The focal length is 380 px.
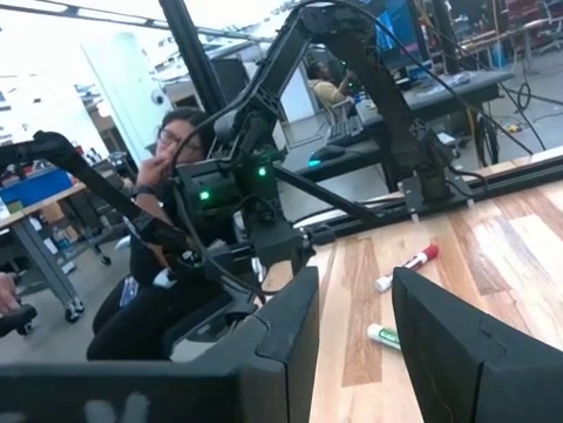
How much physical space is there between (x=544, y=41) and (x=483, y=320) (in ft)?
16.640

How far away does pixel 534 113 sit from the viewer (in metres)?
3.471

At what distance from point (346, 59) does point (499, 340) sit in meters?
0.614

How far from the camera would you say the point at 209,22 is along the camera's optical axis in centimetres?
448.4

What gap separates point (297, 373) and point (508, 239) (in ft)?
1.941

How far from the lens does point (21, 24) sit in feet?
13.275

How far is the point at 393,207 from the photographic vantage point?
78.1 cm

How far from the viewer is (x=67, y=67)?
13.937 ft

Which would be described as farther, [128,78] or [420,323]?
[128,78]

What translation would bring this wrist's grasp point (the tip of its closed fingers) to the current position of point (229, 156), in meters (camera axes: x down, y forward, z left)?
(-0.087, 0.376, 0.085)

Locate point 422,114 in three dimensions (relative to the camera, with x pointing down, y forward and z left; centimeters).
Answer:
(-29.6, 112.8, -43.3)

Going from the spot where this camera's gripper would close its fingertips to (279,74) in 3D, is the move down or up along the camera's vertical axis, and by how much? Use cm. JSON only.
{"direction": "up", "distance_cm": 21.0}

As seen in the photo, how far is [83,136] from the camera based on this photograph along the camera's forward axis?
4.517 m

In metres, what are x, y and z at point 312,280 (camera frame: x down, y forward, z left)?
(0.017, 0.095, -0.008)

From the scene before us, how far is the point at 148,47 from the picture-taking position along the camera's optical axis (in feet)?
13.266

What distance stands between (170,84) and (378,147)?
11.394ft

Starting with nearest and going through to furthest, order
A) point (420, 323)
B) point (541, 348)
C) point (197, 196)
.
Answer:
point (541, 348) → point (420, 323) → point (197, 196)

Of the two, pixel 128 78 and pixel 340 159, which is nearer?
pixel 340 159

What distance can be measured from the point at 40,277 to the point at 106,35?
228.3 centimetres

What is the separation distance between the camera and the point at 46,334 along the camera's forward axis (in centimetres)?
321.5

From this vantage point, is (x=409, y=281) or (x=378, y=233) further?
(x=378, y=233)

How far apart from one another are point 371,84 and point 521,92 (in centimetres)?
419.5

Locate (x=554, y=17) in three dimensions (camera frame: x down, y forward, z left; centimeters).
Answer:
(-206.6, 375.1, -289.4)

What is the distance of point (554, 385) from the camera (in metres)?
0.040

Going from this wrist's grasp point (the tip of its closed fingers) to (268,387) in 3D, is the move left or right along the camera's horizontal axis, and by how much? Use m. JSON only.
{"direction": "left", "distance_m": 0.023}

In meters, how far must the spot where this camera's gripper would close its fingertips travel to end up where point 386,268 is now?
0.530

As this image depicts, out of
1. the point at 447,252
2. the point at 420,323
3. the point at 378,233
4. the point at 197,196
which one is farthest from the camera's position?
the point at 378,233
